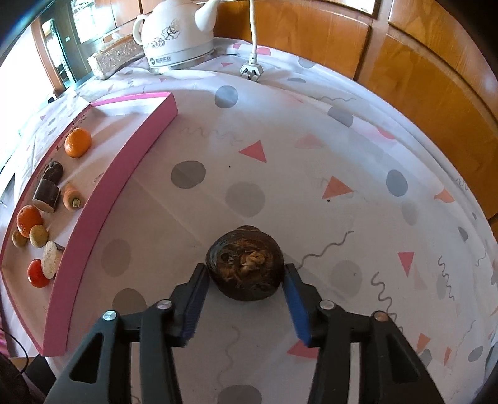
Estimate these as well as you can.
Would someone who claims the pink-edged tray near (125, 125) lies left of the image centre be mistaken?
No.
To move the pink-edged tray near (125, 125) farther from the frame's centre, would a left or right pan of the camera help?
Right.
